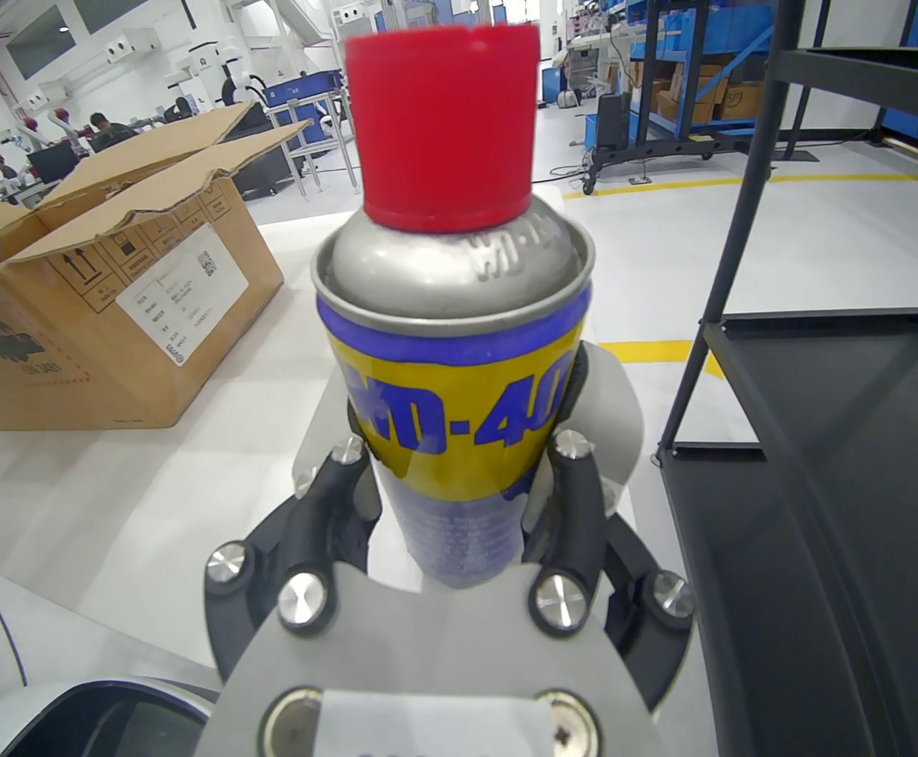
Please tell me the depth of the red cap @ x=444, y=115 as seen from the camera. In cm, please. 5.1 cm
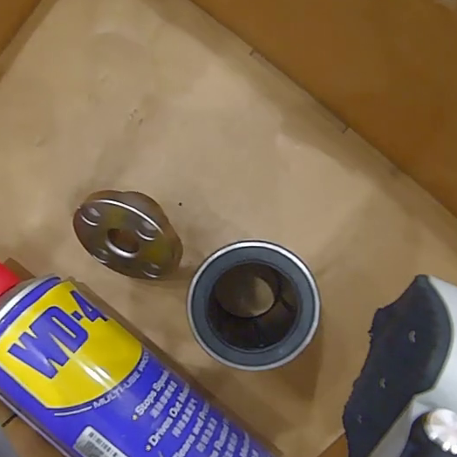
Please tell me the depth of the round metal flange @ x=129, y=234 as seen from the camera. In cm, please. 20.5 cm
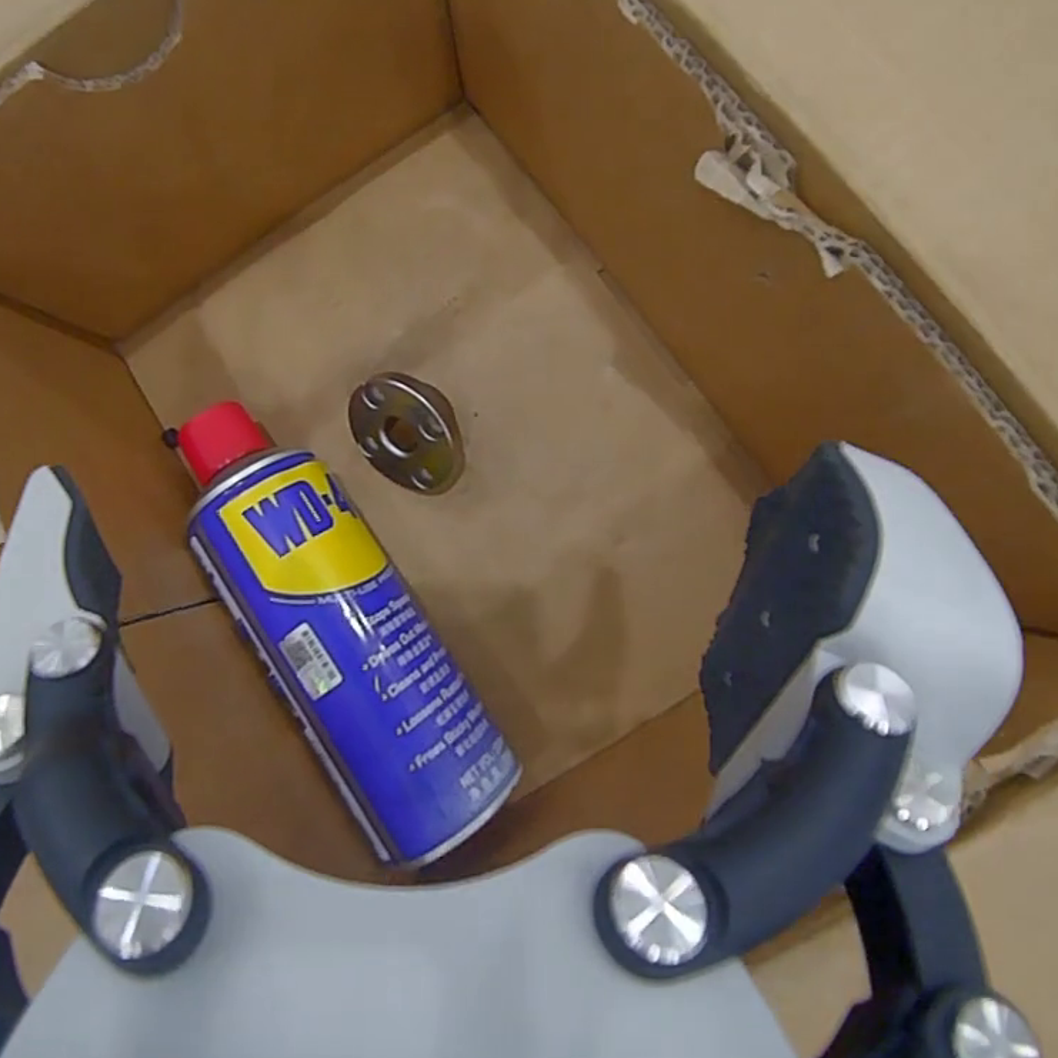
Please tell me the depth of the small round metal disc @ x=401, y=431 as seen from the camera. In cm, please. 29.7 cm
